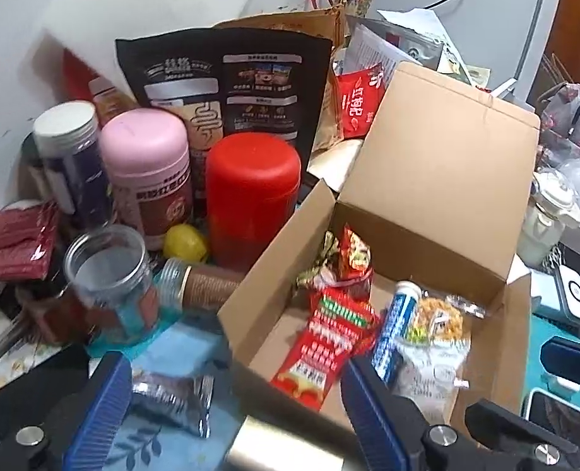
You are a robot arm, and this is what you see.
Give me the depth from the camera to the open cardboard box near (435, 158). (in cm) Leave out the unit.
45.1
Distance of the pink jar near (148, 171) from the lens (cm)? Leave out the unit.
38.3
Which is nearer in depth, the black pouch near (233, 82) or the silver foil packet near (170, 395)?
silver foil packet
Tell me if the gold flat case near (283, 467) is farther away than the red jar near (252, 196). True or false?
false
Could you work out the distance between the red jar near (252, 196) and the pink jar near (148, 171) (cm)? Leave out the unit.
11.5
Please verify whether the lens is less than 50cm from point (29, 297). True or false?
true
